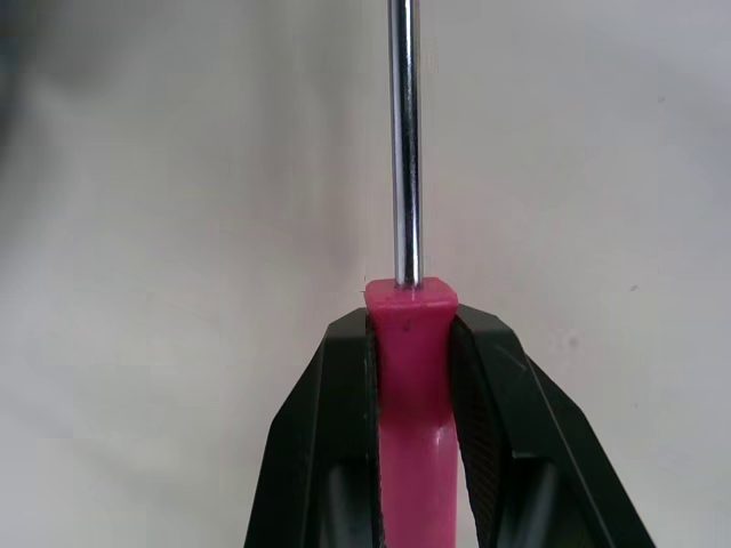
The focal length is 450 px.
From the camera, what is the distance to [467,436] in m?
0.077

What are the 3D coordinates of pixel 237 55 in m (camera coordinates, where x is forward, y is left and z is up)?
(0.111, 0.033, 0.054)

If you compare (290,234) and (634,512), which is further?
(290,234)

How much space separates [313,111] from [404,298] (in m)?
0.054

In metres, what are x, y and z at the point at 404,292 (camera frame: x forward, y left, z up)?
(0.092, -0.007, -0.004)

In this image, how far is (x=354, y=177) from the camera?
113mm

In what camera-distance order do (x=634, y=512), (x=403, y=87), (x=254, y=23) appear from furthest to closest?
(x=254, y=23) > (x=403, y=87) > (x=634, y=512)

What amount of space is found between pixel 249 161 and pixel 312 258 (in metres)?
0.030

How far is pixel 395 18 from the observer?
81mm

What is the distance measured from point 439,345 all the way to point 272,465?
0.040 m

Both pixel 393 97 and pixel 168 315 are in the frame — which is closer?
pixel 393 97

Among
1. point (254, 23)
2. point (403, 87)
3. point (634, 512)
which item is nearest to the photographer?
point (634, 512)

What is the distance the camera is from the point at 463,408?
0.259 ft

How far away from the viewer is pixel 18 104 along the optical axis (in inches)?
4.72

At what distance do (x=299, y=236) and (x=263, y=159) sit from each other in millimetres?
22

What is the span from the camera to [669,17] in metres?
0.098

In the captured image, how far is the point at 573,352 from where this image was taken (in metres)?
0.115

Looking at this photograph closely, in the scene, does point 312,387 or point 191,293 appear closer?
point 312,387

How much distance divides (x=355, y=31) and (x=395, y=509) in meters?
0.108

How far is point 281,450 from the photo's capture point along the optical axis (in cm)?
6.2

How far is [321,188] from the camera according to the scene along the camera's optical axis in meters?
0.116

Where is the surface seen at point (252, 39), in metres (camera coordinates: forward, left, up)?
(0.110, 0.028, 0.057)

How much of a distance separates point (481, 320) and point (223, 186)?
77mm
